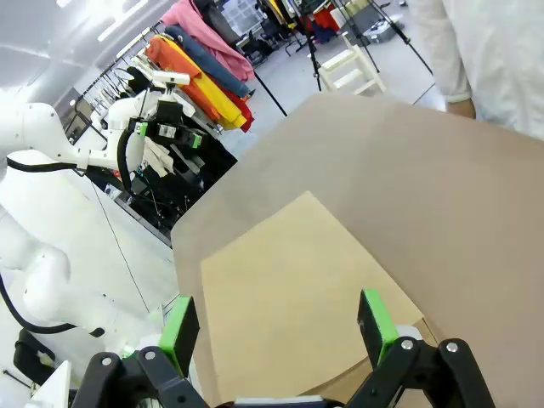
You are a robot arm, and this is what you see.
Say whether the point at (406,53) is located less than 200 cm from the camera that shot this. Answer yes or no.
no
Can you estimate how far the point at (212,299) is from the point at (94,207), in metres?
1.546
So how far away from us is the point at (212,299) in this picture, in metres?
0.362
